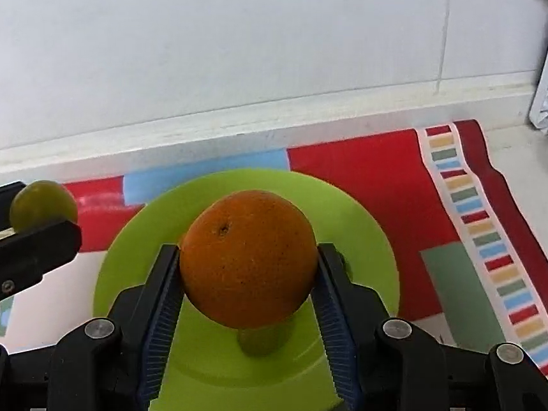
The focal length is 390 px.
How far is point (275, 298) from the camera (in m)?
0.10
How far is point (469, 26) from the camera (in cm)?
30.8
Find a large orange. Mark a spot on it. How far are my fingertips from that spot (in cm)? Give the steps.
Where the fingertips would meet: pixel (250, 256), depth ≈ 12.9 cm
Large orange: pixel (247, 258), depth ≈ 9.9 cm
Ahead = object depth - fingertip depth = 9.9 - 12.9 = -3.0 cm
Right of the fingertips ≈ -0.1 cm
Down from the fingertips ≈ -0.8 cm
Distance = sqrt(ahead^2 + right^2 + down^2) = sqrt((-3.0)^2 + (-0.1)^2 + (-0.8)^2) = 3.1 cm
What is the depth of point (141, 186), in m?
0.35
